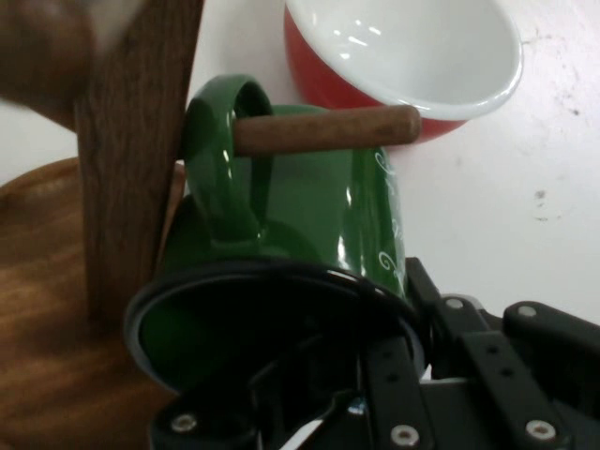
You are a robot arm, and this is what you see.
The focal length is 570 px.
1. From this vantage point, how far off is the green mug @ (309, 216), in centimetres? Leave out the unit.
15.2
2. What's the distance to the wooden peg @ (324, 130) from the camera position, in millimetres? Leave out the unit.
144
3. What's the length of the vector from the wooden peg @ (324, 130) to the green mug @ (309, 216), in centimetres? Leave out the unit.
2.3
